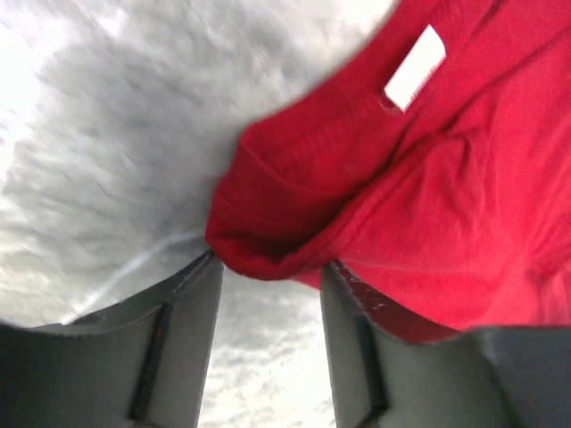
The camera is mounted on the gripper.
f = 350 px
Is the red cloth @ (441, 200) right or left of the gripper's fingertips from this viewpoint?
=> right
Hey, the gripper's getting a bit close to the label — which way should it scoot sideways to back off?
=> left
In this photo, which way must the red cloth @ (441, 200) travel vertically to reach the label: up or down?
=> up
